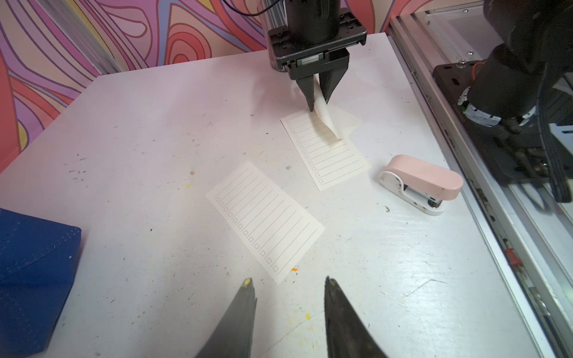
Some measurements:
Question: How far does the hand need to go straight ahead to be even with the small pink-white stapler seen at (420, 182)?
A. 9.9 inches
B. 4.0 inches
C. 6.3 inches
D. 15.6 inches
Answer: B

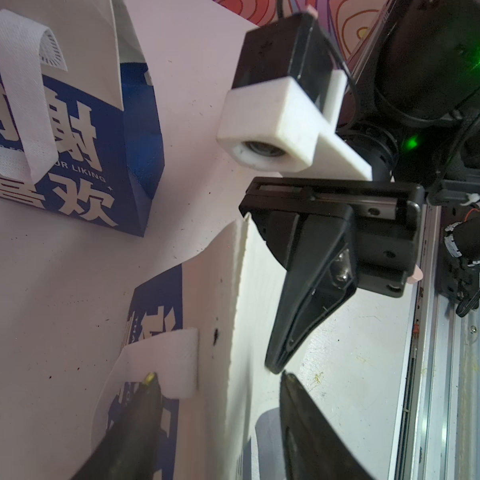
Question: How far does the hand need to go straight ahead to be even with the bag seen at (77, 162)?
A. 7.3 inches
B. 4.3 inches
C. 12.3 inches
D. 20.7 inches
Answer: A

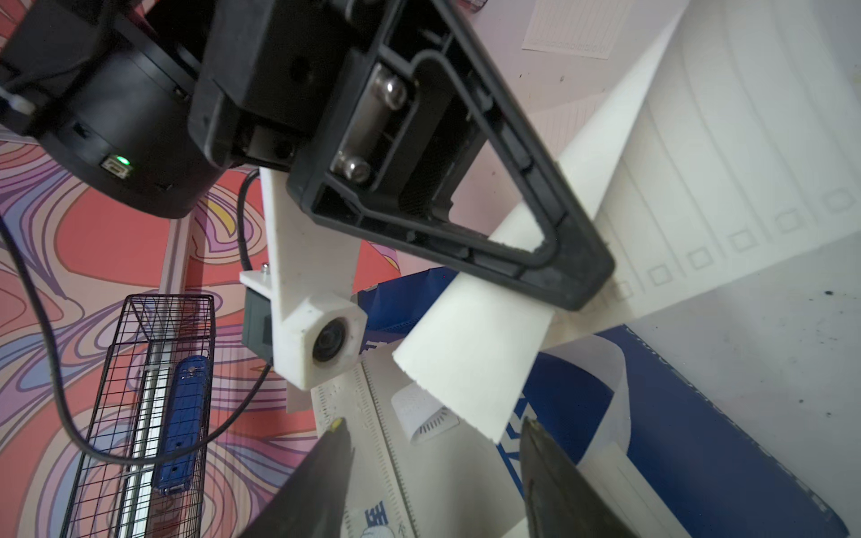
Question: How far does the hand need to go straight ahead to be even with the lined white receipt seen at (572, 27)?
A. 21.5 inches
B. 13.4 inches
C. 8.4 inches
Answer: B

